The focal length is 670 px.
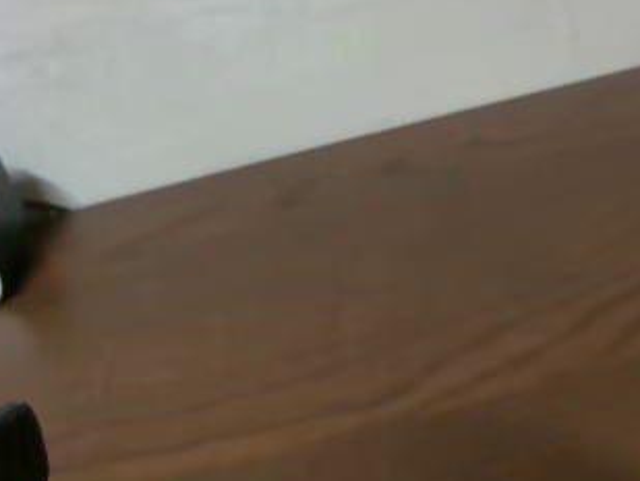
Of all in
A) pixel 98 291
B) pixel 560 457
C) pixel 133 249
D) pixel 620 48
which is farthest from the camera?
pixel 620 48

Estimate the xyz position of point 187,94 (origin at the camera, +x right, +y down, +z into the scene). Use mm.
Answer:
(-109, -122, 568)

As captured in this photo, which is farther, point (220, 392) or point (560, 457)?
point (220, 392)

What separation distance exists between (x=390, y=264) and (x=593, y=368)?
149mm

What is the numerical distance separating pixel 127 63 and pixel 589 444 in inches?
17.57

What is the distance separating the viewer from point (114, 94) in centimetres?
56.4

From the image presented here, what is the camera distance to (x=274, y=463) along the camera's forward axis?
12.56 inches

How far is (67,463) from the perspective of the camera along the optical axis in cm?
35.4

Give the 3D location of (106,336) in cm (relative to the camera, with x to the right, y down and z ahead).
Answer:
(-13.4, 6.1, 44.0)

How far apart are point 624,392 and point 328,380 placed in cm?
14.6

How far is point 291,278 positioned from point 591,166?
0.227 metres

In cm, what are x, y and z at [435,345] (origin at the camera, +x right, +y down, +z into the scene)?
(6.2, 5.5, 35.6)

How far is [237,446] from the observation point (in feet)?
1.096

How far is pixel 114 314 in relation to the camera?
18.07 inches

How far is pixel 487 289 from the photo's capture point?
384mm

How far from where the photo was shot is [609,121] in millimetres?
513

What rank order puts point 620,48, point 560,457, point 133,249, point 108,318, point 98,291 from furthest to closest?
point 620,48 → point 133,249 → point 98,291 → point 108,318 → point 560,457

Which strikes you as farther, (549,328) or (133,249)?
(133,249)

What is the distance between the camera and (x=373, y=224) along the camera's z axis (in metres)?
0.471

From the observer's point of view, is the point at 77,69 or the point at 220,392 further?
the point at 77,69

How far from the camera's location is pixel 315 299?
41.6 cm

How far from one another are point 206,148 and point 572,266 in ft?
1.113

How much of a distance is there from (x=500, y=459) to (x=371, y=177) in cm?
28.6
